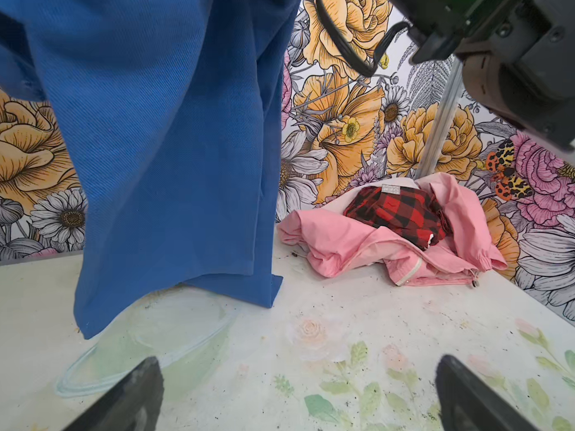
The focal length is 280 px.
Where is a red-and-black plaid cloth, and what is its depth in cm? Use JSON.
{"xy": [394, 210], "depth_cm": 74.3}
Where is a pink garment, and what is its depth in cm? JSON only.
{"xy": [335, 242], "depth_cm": 62.2}
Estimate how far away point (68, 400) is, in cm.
36.1
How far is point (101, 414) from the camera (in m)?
0.07
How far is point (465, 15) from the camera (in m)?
0.17
